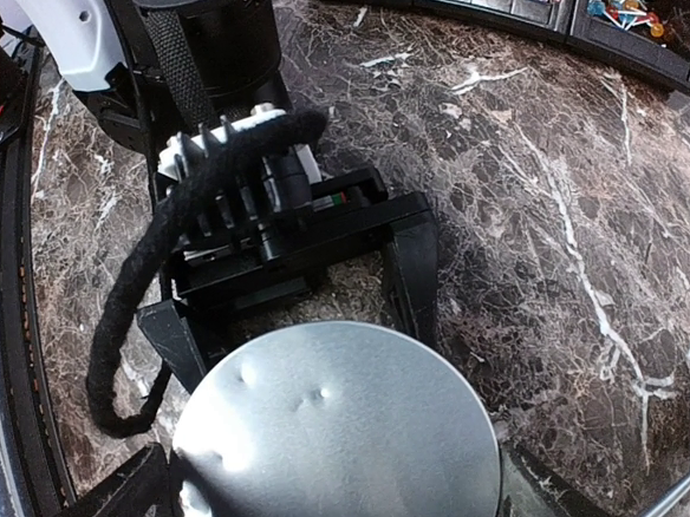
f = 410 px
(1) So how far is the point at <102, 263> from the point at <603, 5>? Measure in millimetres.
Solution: 480 mm
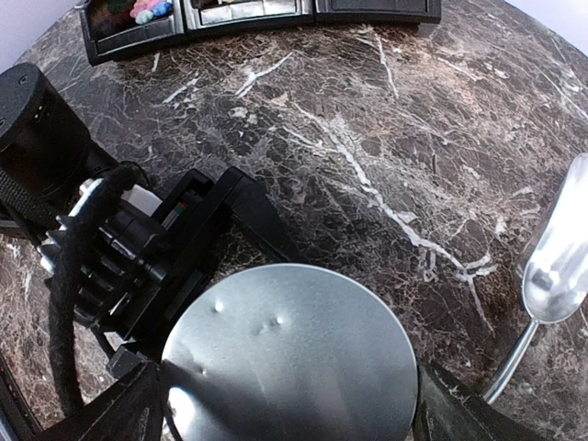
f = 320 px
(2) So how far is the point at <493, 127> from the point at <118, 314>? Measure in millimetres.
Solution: 304 mm
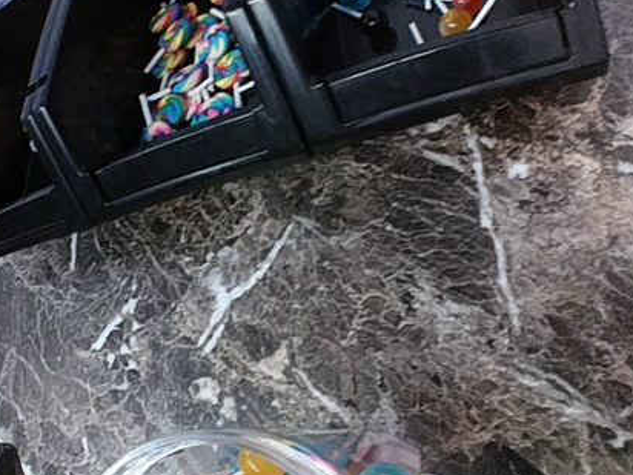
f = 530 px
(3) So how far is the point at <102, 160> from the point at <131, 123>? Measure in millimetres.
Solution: 42 mm
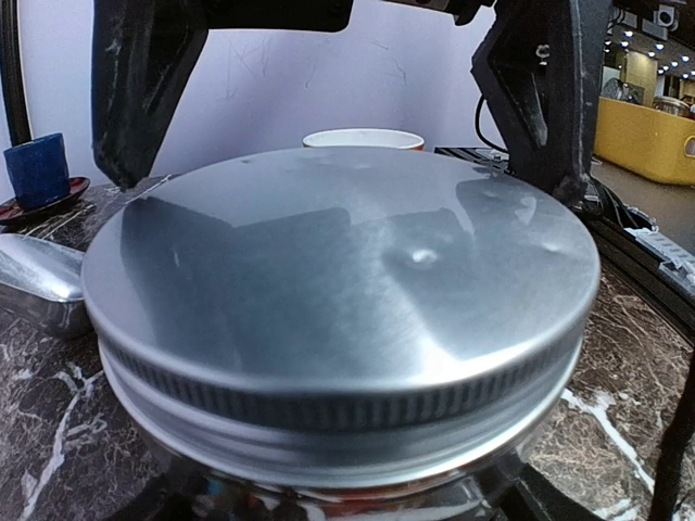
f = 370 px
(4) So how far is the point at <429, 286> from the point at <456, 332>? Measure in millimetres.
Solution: 8 mm
